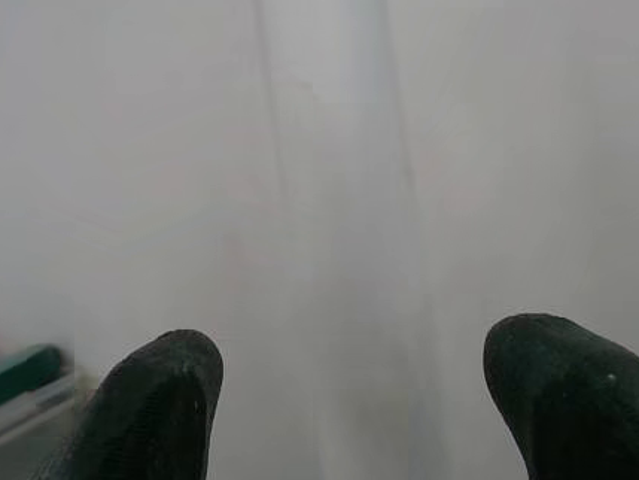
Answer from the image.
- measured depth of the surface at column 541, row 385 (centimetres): 8.0
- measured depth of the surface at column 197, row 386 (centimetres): 8.3
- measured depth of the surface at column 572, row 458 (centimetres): 7.4
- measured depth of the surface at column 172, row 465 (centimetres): 7.2
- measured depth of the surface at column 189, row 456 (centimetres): 7.7
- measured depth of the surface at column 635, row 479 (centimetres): 6.3
